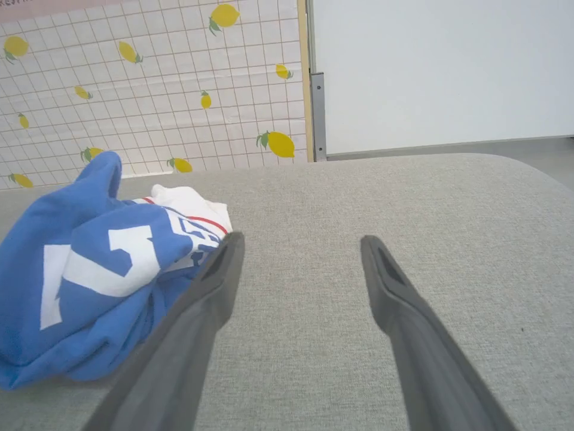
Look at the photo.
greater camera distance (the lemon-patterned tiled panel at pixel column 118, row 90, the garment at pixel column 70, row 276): the lemon-patterned tiled panel
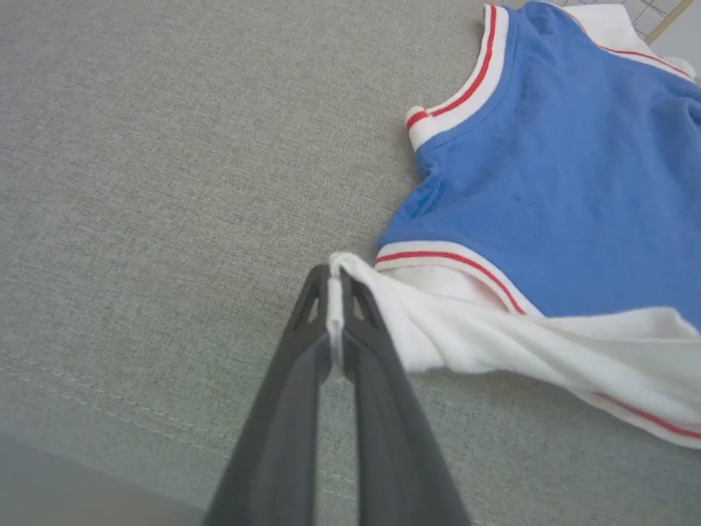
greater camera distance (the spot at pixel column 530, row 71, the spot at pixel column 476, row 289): the spot at pixel column 530, row 71
